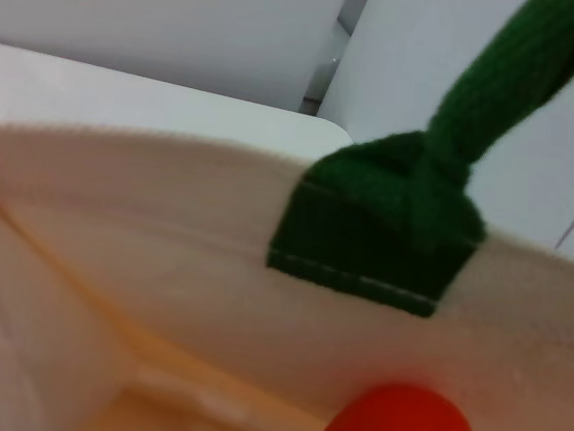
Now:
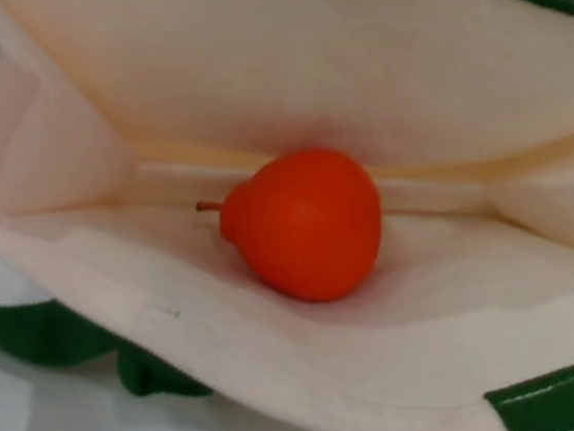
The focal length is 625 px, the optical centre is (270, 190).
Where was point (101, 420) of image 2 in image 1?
out of view
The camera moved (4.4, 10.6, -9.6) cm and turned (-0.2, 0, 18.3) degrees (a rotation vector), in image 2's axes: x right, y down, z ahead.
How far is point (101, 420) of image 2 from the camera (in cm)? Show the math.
Same point in image 1: out of view, so can't triangulate
Depth ≈ 27.8 cm
